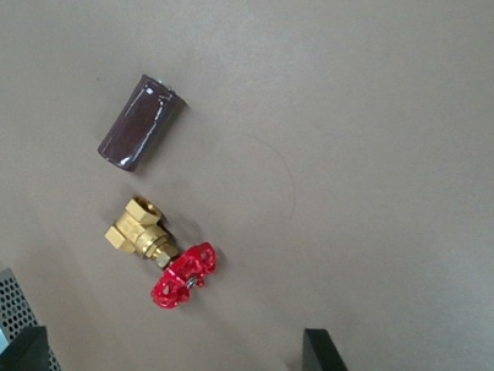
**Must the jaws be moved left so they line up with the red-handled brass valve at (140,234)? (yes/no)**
yes

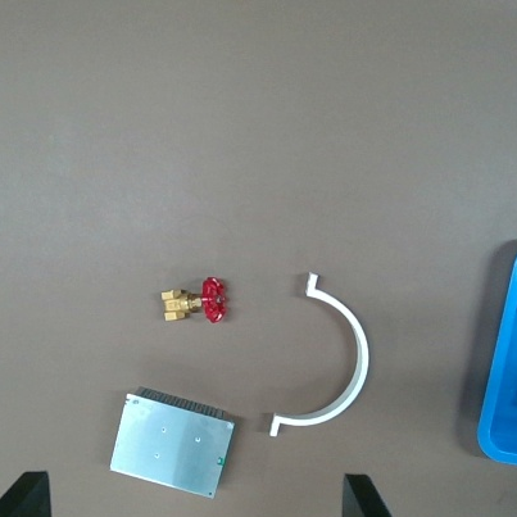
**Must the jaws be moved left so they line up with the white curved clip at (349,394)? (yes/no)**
no

